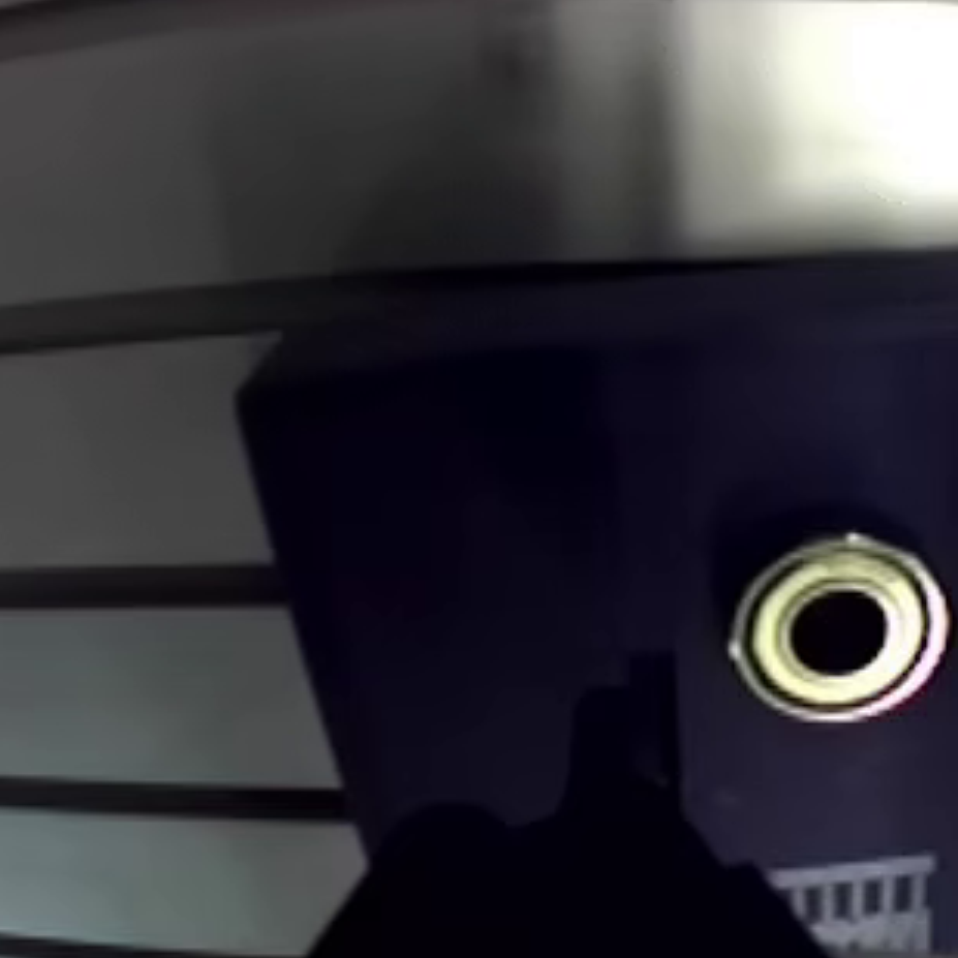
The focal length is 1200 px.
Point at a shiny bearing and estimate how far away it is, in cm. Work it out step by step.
Pixel: (841, 612)
Edges: (743, 678), (934, 582)
Apparent size = √((934 − 743)² + (678 − 582)²) = 214 px
Physical size ≈ 3.4 cm
Distance = focal length × physical size / apparent size = 1200 × 3.4 / 214 = 19.1 cm
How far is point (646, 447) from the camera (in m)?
0.181
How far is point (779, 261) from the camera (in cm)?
17.3
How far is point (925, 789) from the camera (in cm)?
21.5
